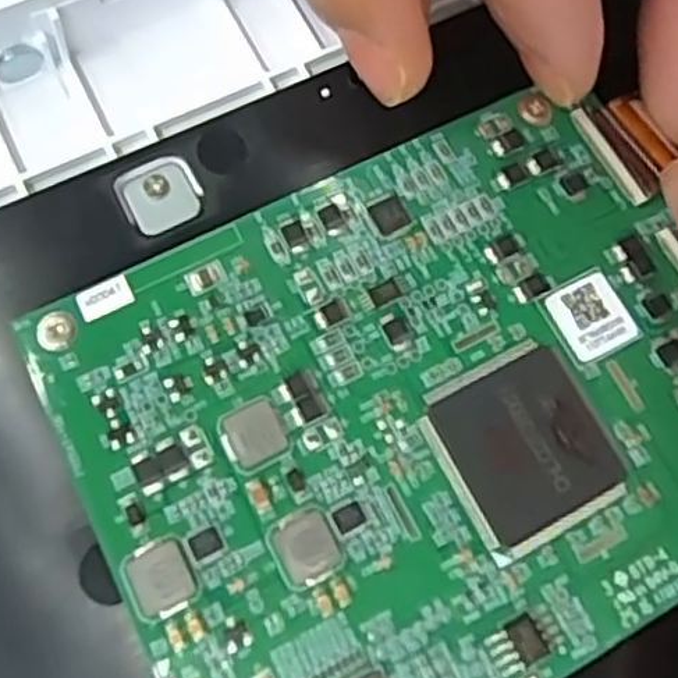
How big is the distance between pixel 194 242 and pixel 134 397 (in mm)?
23

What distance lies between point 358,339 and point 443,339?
1.2cm

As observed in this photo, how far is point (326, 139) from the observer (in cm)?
13.5

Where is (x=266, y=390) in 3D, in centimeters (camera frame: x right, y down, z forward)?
(-1.0, 0.6, 11.9)

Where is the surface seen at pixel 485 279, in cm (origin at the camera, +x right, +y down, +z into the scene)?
(2.0, -0.9, 12.8)

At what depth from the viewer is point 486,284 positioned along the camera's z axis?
5.04 inches

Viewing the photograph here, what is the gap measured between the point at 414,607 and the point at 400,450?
1.9 centimetres

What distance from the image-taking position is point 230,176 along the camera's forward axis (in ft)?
0.43

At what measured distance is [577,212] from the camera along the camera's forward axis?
5.22 inches

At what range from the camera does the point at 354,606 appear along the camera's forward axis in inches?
4.56

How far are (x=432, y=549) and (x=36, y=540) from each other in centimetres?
5.0

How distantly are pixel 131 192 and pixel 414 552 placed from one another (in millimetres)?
64

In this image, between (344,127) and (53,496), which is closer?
(53,496)

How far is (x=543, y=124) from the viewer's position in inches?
5.34

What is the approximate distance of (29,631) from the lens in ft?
0.36

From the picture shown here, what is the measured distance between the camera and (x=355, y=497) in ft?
0.39

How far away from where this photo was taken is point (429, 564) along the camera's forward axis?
0.12 meters

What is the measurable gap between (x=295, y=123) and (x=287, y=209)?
18mm

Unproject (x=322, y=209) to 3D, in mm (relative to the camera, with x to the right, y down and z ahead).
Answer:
(-3, -19, 125)
